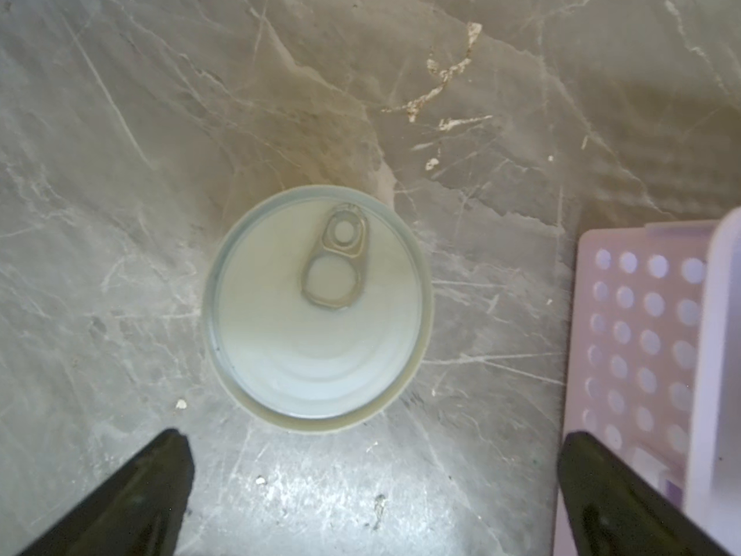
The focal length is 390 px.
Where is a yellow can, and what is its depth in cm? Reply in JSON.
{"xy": [318, 310], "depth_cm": 12.8}
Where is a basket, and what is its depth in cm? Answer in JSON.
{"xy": [641, 329], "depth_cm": 16.3}
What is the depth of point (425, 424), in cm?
19.9
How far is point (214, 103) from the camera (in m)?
0.18
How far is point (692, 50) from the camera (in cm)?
23.1
